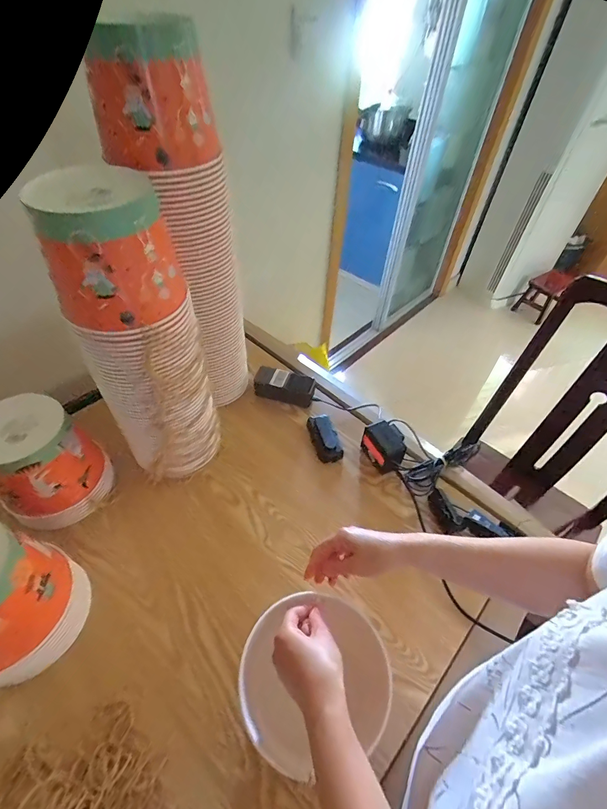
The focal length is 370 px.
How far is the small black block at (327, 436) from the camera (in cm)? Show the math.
Edges: (315, 416), (334, 462)
Actual size: about 10.3 cm
Size in the image = sqrt((334 - 315)^2 + (462 - 416)^2) = 50 px
Distance from the camera = focal length * actual size / size in the image = 370 * 10.3 / 50 = 76.2 cm
